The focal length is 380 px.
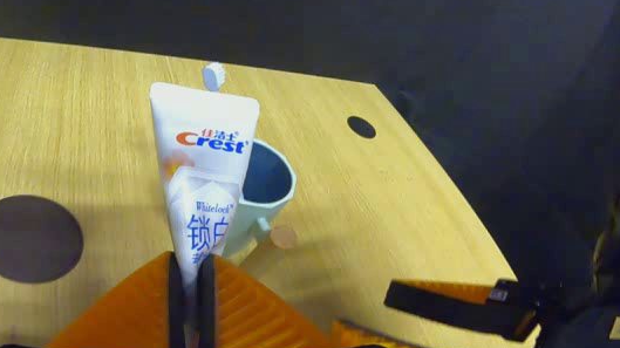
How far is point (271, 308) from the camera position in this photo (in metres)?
0.114

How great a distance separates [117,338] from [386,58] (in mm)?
576

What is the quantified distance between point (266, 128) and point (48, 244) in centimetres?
30.1

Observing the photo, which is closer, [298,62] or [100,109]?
[100,109]

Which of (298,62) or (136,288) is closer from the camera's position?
(136,288)

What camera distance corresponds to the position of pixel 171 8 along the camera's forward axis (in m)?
0.385

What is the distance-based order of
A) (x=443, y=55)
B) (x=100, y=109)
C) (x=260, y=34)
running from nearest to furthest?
(x=100, y=109)
(x=260, y=34)
(x=443, y=55)

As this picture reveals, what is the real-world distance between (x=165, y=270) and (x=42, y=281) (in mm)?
166

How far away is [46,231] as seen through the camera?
0.237 m

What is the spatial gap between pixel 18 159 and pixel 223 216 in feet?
0.809

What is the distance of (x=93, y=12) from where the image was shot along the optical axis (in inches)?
13.43

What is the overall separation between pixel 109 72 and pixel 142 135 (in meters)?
0.119

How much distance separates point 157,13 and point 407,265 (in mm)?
448

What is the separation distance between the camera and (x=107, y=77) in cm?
37.6

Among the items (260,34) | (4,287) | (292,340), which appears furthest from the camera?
(260,34)

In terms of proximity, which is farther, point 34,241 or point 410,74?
point 410,74

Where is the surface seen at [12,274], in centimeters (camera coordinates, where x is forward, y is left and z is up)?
(20.0, 19.9, -9.8)

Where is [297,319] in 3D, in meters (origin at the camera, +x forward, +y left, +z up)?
(0.108, 0.001, -0.051)

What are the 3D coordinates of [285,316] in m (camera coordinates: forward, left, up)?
(0.110, 0.004, -0.051)

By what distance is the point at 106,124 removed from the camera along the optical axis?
336 mm

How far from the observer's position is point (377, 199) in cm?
46.9

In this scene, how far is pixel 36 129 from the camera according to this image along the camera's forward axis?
0.284 m

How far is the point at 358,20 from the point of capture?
1.646 feet
